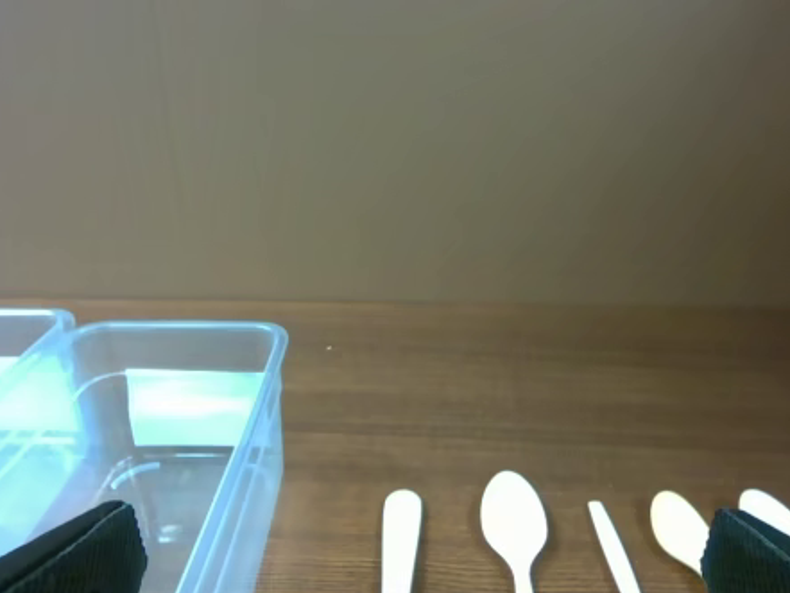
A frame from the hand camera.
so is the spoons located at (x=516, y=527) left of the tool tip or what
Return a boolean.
False
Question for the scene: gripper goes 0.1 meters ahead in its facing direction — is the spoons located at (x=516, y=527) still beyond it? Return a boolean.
True
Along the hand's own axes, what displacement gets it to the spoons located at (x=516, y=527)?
Right by 0.053 meters, down by 0.179 meters and forward by 0.186 meters
